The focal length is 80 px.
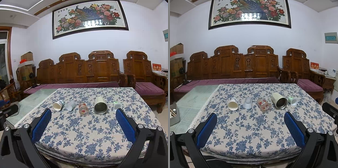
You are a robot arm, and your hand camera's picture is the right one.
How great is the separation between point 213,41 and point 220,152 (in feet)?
6.280

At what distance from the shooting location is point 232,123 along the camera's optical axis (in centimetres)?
42.1

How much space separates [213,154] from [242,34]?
183.6 cm

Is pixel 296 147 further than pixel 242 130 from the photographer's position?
No

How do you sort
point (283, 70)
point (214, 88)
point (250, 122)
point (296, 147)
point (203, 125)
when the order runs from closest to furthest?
1. point (203, 125)
2. point (296, 147)
3. point (250, 122)
4. point (214, 88)
5. point (283, 70)

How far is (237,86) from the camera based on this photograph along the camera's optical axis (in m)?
0.933

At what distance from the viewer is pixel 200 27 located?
4.418 feet

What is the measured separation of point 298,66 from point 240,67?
1.249m

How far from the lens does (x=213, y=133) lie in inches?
13.21

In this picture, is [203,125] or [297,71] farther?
[297,71]

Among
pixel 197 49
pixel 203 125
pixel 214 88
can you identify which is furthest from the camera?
pixel 197 49

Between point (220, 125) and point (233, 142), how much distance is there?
137 mm

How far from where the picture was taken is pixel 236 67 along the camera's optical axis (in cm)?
162.0

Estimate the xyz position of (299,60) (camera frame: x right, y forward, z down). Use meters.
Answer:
(0.995, 1.611, -0.526)

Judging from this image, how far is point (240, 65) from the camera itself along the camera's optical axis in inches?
63.75

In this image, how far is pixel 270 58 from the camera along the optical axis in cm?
161.5

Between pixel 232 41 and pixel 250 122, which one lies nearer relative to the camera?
pixel 250 122

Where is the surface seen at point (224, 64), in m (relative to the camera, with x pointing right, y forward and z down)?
(-0.596, 1.607, -0.410)

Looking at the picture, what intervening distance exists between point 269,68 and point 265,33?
0.745 meters

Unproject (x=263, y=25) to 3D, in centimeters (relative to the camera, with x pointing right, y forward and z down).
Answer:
(21.3, 143.6, -124.5)

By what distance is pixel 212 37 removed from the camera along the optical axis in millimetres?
1471

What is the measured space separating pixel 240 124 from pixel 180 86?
162.0 centimetres

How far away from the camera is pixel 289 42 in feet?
5.090
